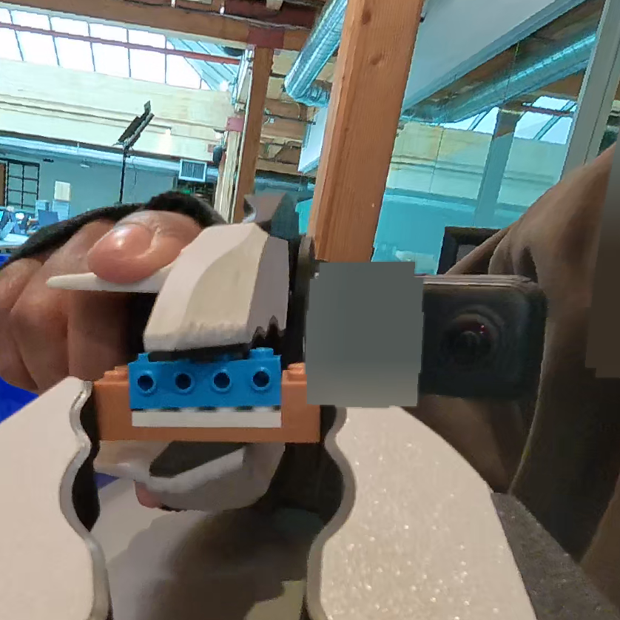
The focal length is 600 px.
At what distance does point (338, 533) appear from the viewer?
0.268ft

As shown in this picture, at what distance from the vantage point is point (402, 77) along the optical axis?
1880mm

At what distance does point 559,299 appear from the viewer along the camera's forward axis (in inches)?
13.98

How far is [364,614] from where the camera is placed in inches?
2.71

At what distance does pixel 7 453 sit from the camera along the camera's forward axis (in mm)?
91

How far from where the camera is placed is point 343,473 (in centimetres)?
9.6

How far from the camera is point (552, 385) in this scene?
0.343m

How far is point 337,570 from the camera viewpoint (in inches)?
2.97
